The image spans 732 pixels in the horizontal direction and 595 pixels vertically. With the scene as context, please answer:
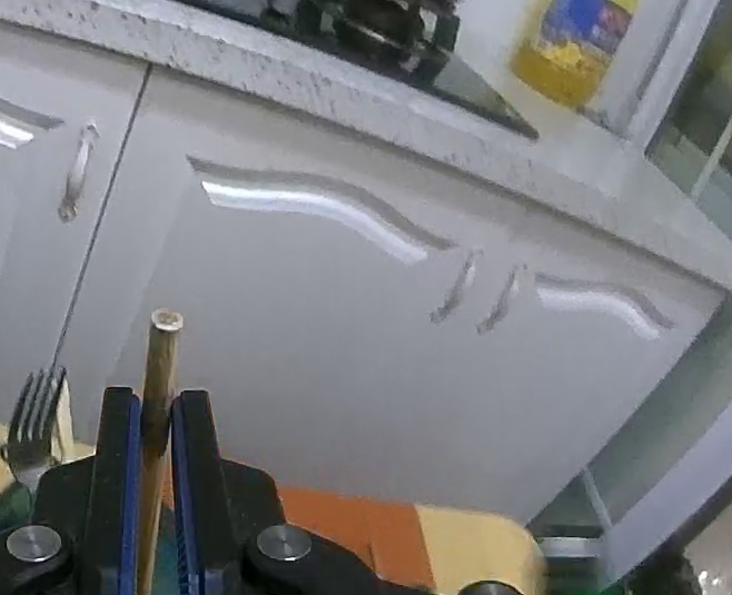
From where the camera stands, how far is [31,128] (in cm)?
58.0

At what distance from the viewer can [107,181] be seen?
2.078ft

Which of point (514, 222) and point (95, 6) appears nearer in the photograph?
point (95, 6)

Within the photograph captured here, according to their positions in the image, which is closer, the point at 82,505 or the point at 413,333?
the point at 82,505

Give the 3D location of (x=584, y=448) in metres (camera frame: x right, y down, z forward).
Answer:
(0.390, 0.256, 1.129)

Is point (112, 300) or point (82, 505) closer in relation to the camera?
point (82, 505)

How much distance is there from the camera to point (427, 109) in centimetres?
67.0

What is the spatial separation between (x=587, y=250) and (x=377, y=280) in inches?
10.97

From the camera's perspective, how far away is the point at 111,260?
2.280 ft

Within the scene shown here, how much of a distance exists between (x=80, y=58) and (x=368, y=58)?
11.75 inches

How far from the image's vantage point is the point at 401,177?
0.71 metres

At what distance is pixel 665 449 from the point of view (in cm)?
107.6

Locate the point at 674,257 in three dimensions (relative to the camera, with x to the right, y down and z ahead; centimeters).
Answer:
(42.1, -4.4, 85.3)

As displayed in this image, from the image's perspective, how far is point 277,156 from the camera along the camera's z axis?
66.2 cm

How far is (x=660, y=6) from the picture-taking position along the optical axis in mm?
1231

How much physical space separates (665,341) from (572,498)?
0.37 meters

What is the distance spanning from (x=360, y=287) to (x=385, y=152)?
169mm

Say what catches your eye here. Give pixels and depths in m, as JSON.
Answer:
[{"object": "fork", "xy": [37, 423], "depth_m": 0.265}, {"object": "wooden chopstick", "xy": [154, 412], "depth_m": 0.117}]
